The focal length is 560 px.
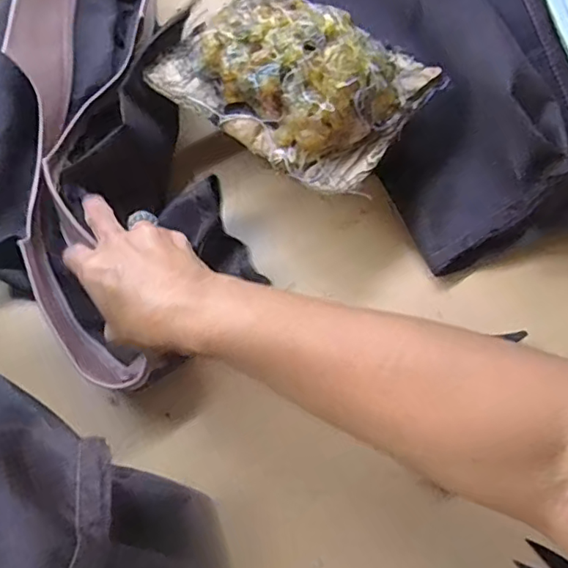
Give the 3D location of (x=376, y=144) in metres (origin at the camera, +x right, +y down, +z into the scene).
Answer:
(0.059, -0.090, 0.356)

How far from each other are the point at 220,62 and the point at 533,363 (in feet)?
0.81

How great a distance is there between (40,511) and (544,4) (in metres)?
0.40

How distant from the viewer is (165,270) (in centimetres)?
31.1

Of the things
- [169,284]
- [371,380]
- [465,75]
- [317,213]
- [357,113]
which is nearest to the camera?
[371,380]

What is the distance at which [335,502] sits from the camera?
1.181 feet

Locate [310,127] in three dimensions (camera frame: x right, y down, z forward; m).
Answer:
(0.016, -0.095, 0.335)

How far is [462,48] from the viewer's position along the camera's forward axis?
14.55 inches

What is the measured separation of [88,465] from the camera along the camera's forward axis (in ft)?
0.84

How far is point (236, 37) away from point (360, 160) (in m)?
0.11

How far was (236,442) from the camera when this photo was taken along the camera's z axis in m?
0.37

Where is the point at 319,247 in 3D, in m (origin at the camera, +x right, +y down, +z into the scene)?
(0.026, -0.027, 0.414)

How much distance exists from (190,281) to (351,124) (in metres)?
0.14

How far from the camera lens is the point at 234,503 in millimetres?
353

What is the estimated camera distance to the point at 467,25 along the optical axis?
36.1cm

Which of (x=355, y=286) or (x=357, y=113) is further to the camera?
(x=355, y=286)

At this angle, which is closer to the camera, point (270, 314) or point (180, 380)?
point (270, 314)

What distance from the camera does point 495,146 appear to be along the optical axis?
14.99 inches

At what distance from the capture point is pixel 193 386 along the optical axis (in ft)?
1.24

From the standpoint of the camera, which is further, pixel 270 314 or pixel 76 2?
pixel 76 2

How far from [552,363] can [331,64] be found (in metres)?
0.20

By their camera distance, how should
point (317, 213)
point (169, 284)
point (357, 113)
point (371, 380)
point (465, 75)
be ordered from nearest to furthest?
point (371, 380) → point (169, 284) → point (357, 113) → point (465, 75) → point (317, 213)

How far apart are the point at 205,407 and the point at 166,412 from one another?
2.6 centimetres
